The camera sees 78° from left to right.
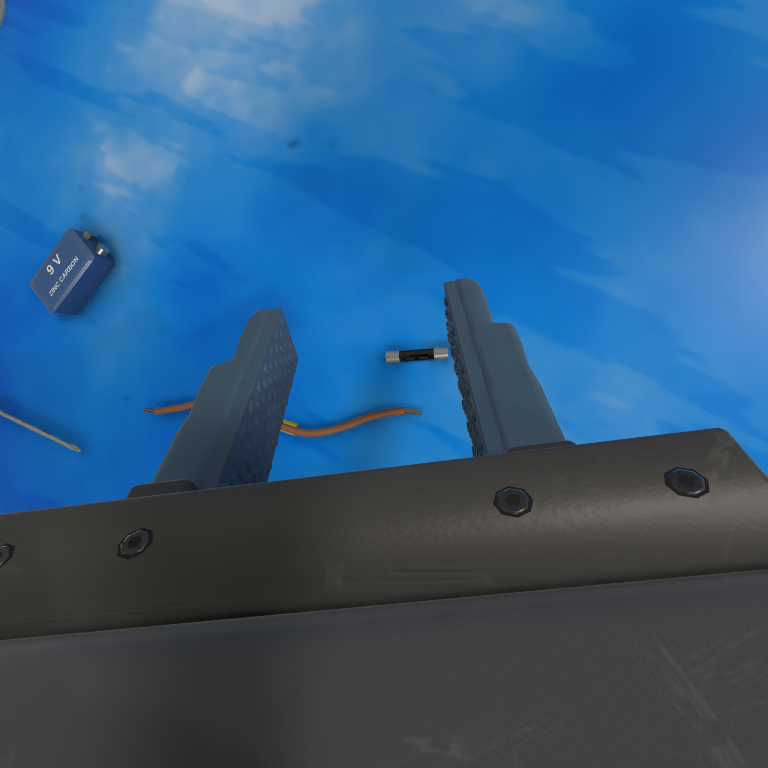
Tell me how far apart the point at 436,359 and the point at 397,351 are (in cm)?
1.9

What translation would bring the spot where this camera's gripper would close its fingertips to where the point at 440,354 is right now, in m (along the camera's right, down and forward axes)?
(0.032, 0.006, 0.070)

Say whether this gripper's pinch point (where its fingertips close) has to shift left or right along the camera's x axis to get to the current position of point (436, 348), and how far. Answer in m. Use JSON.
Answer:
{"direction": "right", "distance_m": 0.030}

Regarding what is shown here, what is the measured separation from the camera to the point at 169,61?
10.48 inches

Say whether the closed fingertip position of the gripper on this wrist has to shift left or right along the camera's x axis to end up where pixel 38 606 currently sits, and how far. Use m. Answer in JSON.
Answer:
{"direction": "left", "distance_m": 0.037}

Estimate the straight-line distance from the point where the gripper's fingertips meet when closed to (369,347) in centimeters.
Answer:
8.6

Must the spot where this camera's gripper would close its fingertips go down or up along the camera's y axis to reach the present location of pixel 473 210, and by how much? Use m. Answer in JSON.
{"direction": "up", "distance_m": 0.061}

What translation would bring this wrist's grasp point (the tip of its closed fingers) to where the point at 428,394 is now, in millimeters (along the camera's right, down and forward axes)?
(27, 25, 78)

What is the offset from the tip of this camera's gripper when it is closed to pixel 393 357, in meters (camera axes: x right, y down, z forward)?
(0.010, 0.007, 0.076)

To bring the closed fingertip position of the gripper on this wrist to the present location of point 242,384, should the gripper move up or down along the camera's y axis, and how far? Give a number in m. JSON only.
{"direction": "down", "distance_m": 0.020}

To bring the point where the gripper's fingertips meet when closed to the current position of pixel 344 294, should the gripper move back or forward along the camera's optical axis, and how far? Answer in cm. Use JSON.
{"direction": "forward", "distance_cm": 8.9}

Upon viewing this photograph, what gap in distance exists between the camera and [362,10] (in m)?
0.233

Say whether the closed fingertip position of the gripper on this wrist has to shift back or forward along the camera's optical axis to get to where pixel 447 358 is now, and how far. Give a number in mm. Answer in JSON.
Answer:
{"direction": "forward", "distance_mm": 70}

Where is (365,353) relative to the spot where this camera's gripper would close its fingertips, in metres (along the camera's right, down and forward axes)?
(-0.004, 0.004, 0.087)

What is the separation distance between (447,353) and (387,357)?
2.9cm

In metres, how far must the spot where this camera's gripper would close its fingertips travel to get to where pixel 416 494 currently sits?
0.095

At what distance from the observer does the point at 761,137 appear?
18.8cm

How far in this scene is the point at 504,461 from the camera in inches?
2.55

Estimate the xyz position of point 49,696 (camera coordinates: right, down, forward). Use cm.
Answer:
(-3.4, 3.2, 4.9)
